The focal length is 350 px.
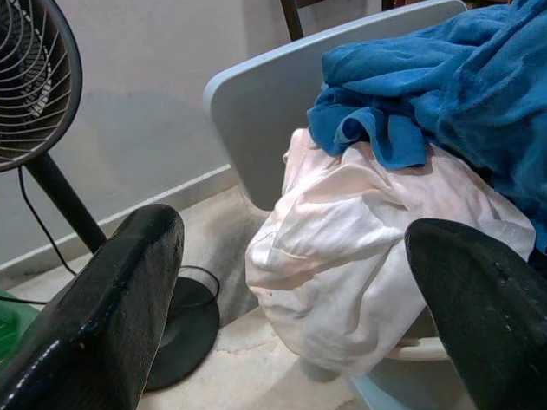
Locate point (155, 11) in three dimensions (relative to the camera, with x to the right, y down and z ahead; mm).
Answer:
(-290, -477, 860)

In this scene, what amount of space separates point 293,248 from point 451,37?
0.17 metres

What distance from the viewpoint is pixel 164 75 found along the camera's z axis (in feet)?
3.11

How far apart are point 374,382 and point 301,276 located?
0.29m

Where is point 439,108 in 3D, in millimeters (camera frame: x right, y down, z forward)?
(89, -51, 186)

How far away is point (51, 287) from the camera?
3.334ft

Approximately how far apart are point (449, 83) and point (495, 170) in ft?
0.17

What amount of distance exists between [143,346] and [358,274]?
0.520 ft

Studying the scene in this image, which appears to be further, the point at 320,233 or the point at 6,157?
the point at 6,157

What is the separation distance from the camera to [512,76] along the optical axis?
15.1cm

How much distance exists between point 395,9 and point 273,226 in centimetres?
36.6

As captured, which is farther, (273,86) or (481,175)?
(273,86)

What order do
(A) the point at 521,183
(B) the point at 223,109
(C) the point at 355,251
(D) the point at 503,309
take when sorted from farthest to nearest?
1. (B) the point at 223,109
2. (C) the point at 355,251
3. (A) the point at 521,183
4. (D) the point at 503,309

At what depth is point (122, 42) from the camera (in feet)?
2.82

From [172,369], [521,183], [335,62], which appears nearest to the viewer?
[521,183]

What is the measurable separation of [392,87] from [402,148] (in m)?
0.04

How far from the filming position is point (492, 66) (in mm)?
163

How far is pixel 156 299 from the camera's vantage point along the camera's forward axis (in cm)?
8.1

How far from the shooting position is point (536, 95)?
15.2cm

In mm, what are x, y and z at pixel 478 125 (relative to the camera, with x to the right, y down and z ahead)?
(100, -39, 170)

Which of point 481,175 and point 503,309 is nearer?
point 503,309

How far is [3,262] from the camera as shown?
1009 millimetres

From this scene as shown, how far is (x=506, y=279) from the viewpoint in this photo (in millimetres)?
65
